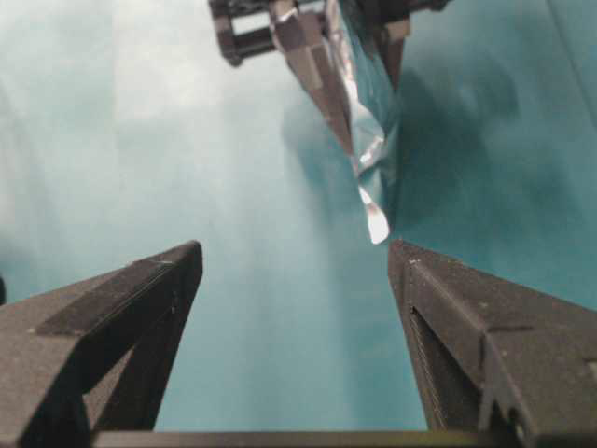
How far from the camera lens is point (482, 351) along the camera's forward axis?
0.304 feet

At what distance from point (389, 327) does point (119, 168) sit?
9.46 inches

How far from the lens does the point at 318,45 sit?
0.364m

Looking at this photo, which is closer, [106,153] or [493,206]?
[493,206]

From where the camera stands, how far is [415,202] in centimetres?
40.4

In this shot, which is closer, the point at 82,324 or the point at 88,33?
the point at 82,324

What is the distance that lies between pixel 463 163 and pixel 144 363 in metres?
0.322

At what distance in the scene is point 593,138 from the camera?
1.273 feet

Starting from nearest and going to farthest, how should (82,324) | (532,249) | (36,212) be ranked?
(82,324)
(532,249)
(36,212)

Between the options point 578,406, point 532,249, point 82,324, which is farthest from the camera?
point 532,249

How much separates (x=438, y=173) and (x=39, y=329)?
0.347 meters

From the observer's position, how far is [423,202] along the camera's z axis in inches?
15.87

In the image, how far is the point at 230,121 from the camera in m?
0.459

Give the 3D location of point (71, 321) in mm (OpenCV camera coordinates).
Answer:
(-36, 14, 97)

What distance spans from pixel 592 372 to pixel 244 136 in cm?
39.3

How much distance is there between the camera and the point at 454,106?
0.419 meters

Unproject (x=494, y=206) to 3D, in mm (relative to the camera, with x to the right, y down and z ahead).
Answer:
(129, -17, 391)

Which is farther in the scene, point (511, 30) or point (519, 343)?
point (511, 30)

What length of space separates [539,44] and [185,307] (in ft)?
1.196

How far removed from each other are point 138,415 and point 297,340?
27.7cm

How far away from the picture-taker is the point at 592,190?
14.89 inches

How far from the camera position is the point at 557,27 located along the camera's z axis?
1.377 feet

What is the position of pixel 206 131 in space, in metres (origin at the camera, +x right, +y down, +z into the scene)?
(-0.067, -0.078, 0.462)
